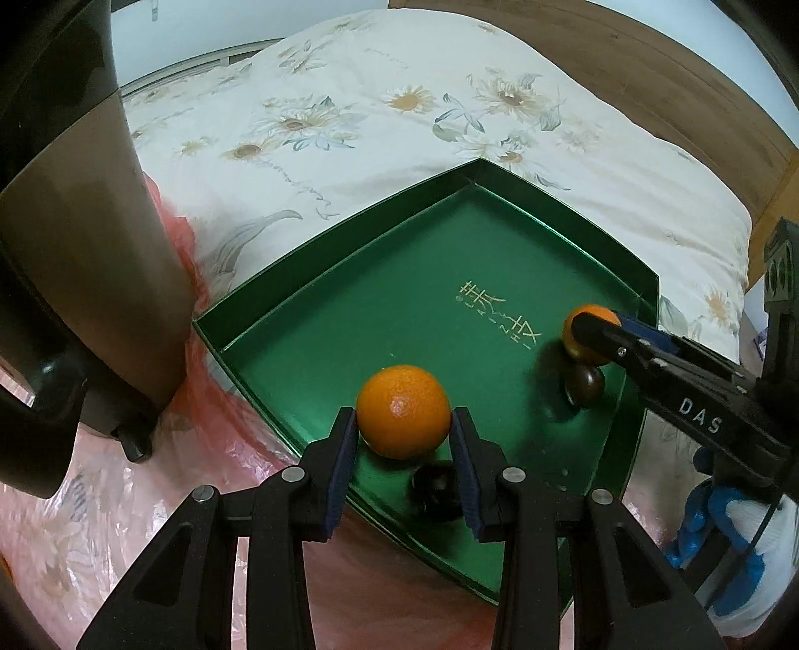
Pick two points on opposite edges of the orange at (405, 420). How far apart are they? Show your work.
Physical span ≈ 3.5 cm
Edge pixels: (389, 367), (416, 456)
Span in the image = √((416 − 389)² + (456 − 367)²) = 93 px
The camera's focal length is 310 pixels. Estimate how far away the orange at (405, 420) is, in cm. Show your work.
Distance from the camera = focal length × physical span ÷ span in the image = 310 × 3.5 ÷ 93 = 11.7 cm
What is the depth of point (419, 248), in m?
0.219
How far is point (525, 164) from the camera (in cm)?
32.6
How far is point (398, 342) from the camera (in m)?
0.173
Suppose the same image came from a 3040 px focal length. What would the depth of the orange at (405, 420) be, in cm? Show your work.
Distance from the camera = focal length × physical span ÷ span in the image = 3040 × 3.5 ÷ 93 = 114.4 cm
